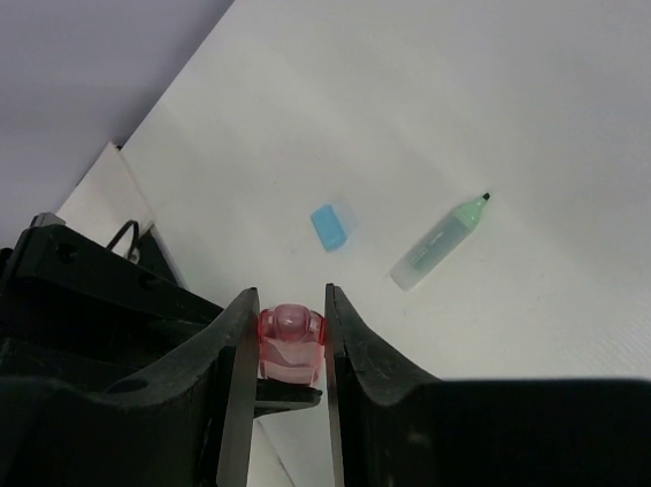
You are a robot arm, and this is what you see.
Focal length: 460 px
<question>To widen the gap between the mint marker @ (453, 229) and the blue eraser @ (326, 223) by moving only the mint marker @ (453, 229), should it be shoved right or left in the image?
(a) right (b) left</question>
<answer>a</answer>
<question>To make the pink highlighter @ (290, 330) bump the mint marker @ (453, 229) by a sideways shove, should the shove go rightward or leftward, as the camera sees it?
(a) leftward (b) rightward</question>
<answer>b</answer>
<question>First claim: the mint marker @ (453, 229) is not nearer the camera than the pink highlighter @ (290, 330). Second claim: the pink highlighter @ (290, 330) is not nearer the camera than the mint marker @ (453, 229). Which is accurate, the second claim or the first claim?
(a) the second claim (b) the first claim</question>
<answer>b</answer>
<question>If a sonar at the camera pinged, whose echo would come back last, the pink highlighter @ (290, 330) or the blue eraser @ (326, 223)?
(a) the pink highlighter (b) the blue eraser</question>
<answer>b</answer>
